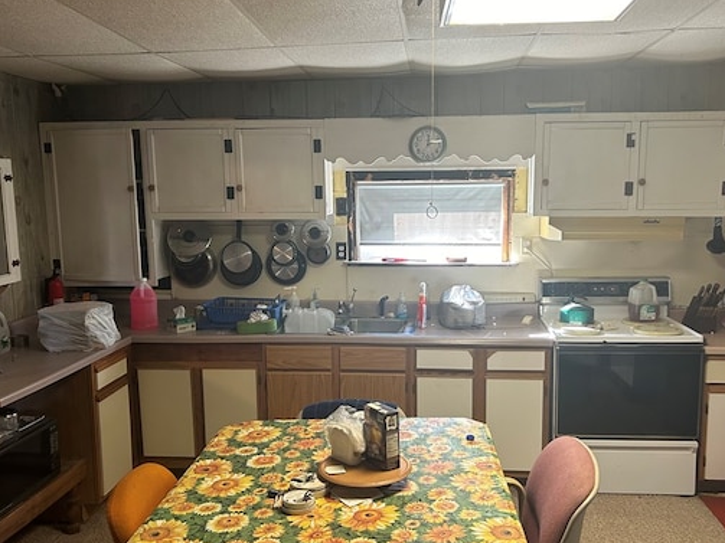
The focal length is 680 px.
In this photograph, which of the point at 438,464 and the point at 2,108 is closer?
the point at 438,464

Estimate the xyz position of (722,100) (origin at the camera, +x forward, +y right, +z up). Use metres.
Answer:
(3.76, 2.00, 0.95)

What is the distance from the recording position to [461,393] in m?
3.58

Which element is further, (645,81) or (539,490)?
(645,81)

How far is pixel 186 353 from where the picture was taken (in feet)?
12.3

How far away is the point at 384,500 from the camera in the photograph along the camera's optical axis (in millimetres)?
1905

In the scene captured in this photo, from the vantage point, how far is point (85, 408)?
10.8 ft

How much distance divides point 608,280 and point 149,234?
2.66m

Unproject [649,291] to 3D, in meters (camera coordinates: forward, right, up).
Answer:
(3.78, 1.61, -0.11)

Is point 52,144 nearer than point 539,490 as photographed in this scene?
No

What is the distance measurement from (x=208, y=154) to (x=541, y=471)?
2.60 meters

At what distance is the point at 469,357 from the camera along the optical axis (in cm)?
355

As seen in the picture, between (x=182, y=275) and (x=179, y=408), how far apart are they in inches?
32.6

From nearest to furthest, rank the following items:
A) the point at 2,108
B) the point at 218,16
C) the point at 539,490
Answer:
the point at 539,490 < the point at 218,16 < the point at 2,108

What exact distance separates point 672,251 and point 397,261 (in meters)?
1.58

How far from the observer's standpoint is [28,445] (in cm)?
293

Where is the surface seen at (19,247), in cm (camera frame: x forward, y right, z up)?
(375, -186, 13)

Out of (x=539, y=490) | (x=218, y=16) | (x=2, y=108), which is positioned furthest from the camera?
(x=2, y=108)

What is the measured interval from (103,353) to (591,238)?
2606 mm

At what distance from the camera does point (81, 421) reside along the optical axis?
3.32 metres

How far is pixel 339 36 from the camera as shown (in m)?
2.96

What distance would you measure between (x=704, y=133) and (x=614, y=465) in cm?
180

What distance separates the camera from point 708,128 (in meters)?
3.54
